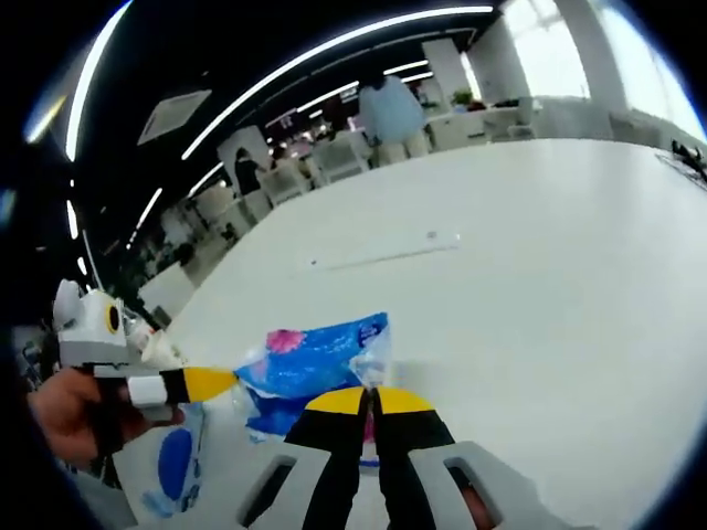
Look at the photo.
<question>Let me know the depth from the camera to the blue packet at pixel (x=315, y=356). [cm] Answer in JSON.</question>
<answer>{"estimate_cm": 15.8}</answer>
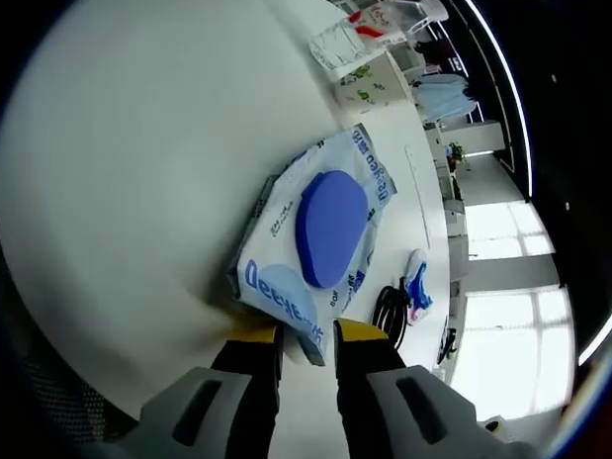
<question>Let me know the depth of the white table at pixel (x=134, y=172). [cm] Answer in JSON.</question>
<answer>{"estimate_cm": 7.4}</answer>
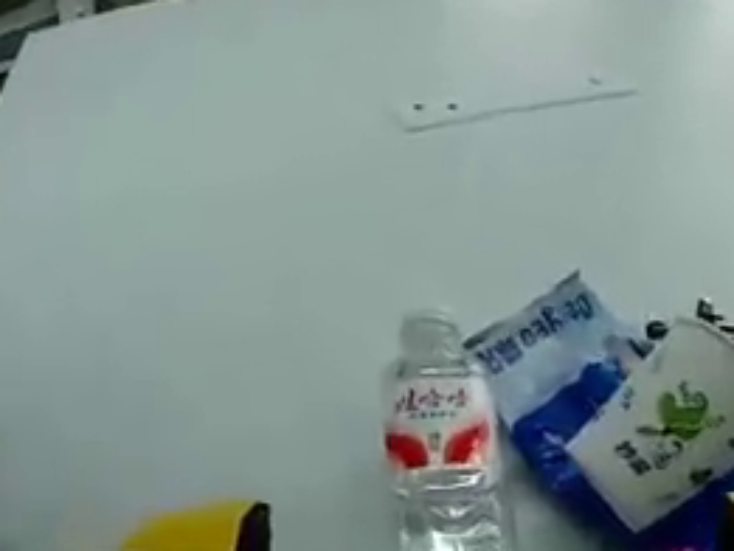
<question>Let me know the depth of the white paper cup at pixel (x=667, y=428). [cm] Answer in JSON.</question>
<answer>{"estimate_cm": 20.5}</answer>
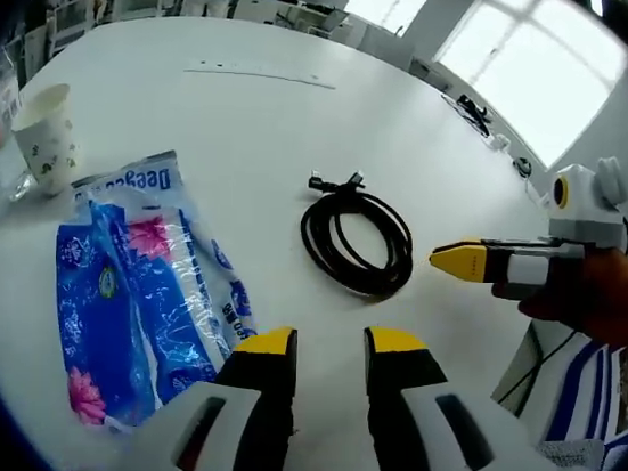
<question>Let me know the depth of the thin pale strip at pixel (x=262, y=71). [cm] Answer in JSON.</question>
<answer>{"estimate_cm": 35.1}</answer>
